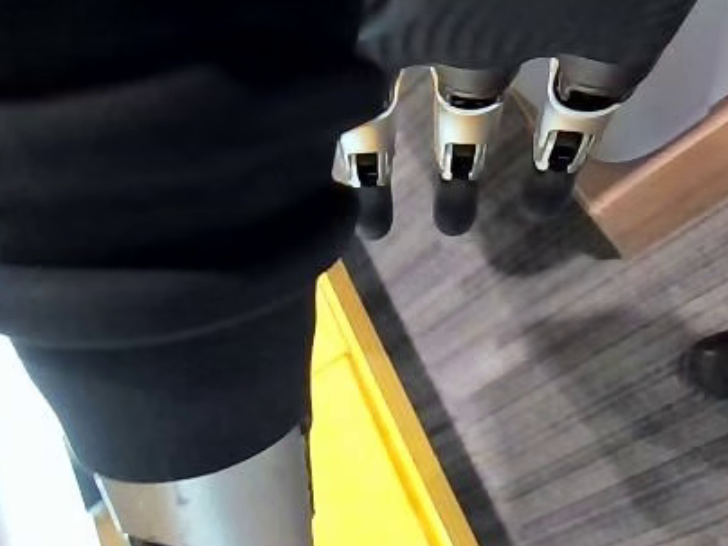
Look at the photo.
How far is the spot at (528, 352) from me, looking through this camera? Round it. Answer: Roughly 63 cm.
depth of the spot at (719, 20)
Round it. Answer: Roughly 32 cm.
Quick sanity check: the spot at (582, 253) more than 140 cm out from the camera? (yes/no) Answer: No.
